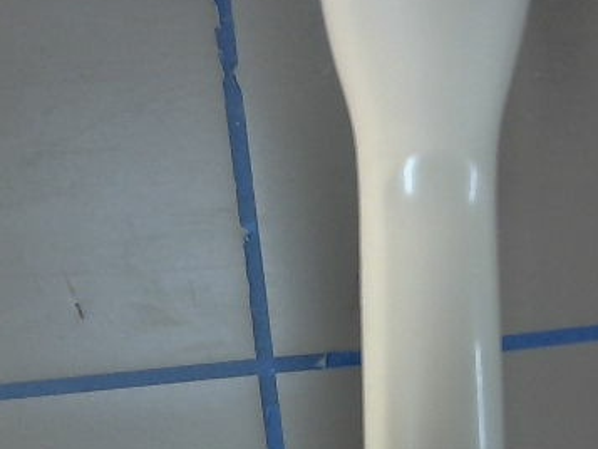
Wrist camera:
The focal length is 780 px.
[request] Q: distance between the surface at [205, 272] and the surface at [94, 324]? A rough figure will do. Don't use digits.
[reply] three inches
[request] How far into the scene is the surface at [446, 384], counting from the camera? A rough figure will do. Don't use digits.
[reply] five inches
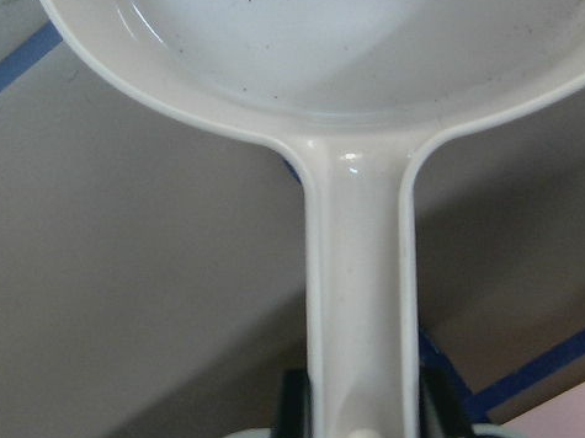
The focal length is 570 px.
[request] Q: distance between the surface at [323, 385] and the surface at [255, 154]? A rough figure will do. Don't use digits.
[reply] five inches
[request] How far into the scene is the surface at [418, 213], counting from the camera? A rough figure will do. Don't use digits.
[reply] nine inches
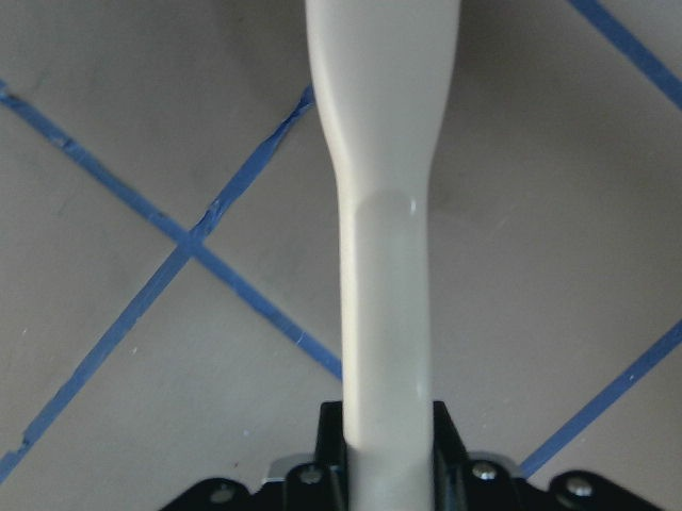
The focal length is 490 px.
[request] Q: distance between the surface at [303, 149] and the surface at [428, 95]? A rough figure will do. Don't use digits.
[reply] six inches
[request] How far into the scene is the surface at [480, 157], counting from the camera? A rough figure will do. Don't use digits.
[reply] ten inches
